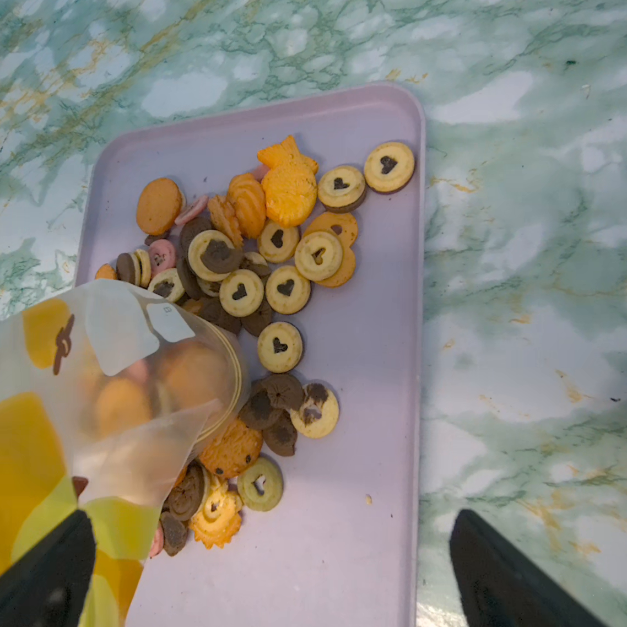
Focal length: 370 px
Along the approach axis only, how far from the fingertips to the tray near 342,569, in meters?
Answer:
0.066
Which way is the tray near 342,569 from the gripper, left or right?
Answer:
right
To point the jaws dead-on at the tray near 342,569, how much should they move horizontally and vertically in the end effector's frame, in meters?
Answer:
right by 0.044, down by 0.122
